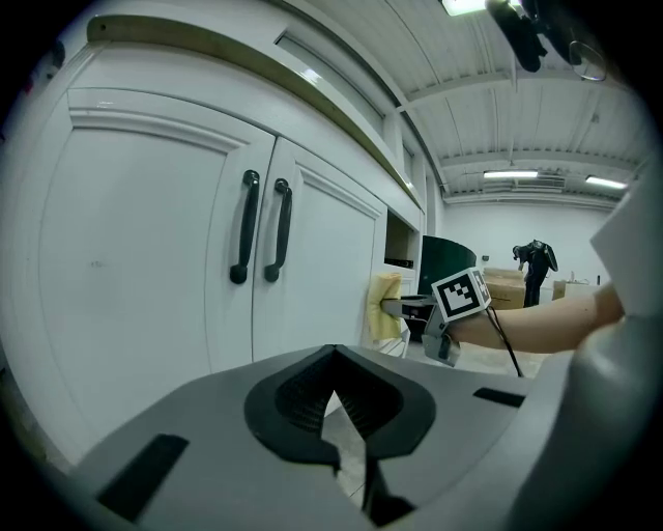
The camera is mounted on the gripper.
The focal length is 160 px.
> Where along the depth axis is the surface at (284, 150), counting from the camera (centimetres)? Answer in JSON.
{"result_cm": 17}
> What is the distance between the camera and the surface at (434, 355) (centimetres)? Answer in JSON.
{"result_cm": 23}
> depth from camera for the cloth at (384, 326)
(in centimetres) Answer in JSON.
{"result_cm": 32}
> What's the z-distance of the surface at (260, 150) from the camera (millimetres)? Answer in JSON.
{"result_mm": 152}
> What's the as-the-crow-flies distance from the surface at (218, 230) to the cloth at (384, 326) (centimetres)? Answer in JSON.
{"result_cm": 34}
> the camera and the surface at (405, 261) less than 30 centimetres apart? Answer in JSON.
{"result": false}
